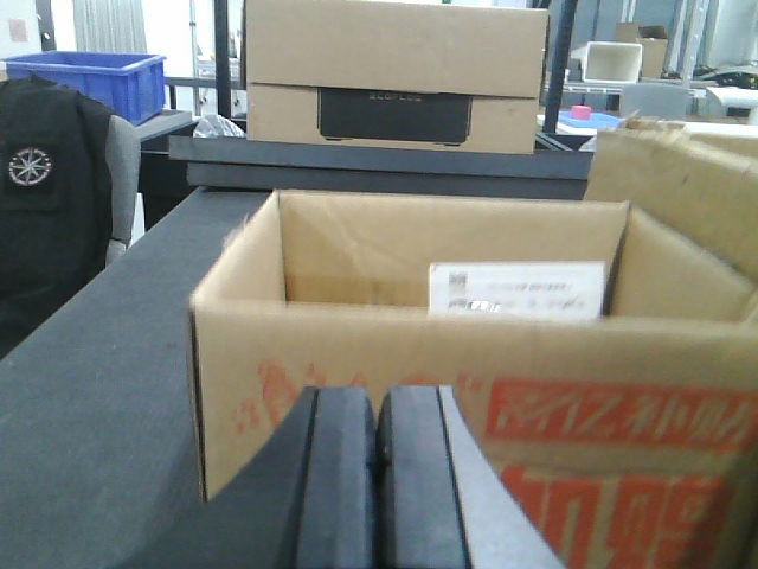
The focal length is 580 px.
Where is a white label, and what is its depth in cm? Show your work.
Location: (516, 292)
Edge pixels: (429, 290), (605, 290)
Span in the image = 605 - 429 = 176 px
Real span: about 10.2 cm
Distance from the camera = focal length * real span / span in the image = 580 * 10.2 / 176 = 33.6 cm
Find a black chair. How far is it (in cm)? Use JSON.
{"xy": [53, 179], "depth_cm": 109.6}
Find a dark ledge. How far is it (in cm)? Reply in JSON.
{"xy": [379, 166], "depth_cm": 93.8}
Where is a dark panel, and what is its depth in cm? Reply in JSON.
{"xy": [396, 116], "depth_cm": 95.2}
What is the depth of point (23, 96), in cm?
109.6
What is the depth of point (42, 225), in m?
1.10
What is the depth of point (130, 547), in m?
0.30
